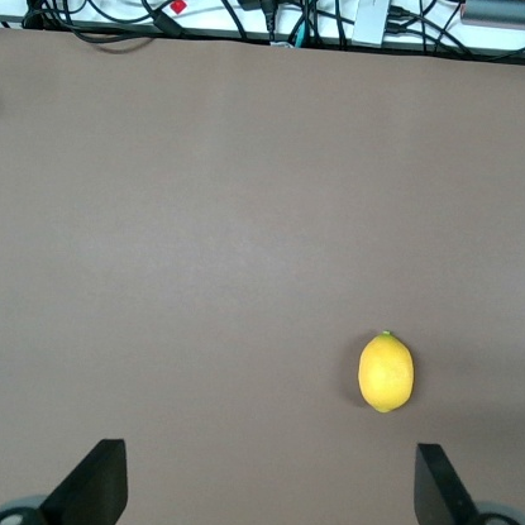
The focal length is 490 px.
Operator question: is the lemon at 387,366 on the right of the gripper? Yes.
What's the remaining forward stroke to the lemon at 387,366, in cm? About 38.0 cm.
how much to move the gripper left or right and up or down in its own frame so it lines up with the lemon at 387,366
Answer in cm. 10.5 cm to the right, 6.5 cm down.
